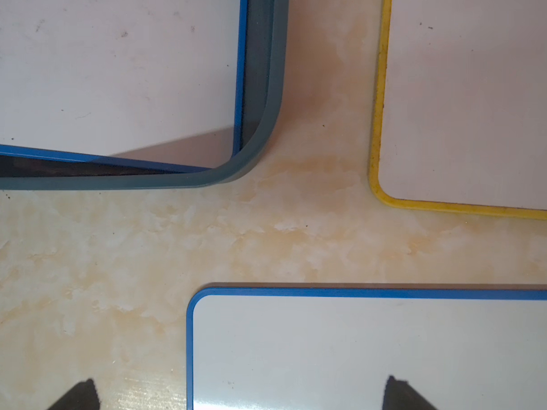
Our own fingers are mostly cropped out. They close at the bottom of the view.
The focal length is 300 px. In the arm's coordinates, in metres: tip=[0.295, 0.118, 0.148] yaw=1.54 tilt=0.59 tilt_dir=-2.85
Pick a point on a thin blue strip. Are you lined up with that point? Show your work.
Thin blue strip: pixel (218, 291)
Spot straight below the gripper: (273, 321)
Offset right in the picture ~ -0.043 m
Offset up in the picture ~ 0.020 m
Picture right, in the arm's axes = (cos(yaw), sin(yaw)) = (cos(1.54), sin(1.54)) = (0.031, 1.000)
Picture up, in the arm's axes = (-sin(yaw), cos(yaw)) = (-1.000, 0.031)
Move = offset right * picture right + offset up * picture up = -0.043 * (0.031, 1.000) + 0.020 * (-1.000, 0.031) = (-0.021, -0.042) m
New position = tip + move = (0.295, 0.118) + (-0.021, -0.042) = (0.274, 0.076) m
Distance to move = sqrt((-0.021)**2 + (-0.042)**2) = 0.047 m
Lined up (within 0.02 m)? 0.047 >= 0.02, so no
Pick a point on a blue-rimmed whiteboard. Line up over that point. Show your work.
Blue-rimmed whiteboard: pixel (71, 64)
Spot straight below the gripper: (273, 321)
Offset right in the picture ~ -0.174 m
Offset up in the picture ~ 0.202 m
Picture right, in the arm's axes = (cos(yaw), sin(yaw)) = (cos(1.54), sin(1.54)) = (0.031, 1.000)
Picture up, in the arm's axes = (-sin(yaw), cos(yaw)) = (-1.000, 0.031)
Move = offset right * picture right + offset up * picture up = -0.174 * (0.031, 1.000) + 0.202 * (-1.000, 0.031) = (-0.207, -0.168) m
New position = tip + move = (0.295, 0.118) + (-0.207, -0.168) = (0.088, -0.050) m
Distance to move = sqrt((-0.207)**2 + (-0.168)**2) = 0.267 m
Lined up already (within 0.02 m)? 0.267 >= 0.02, so no
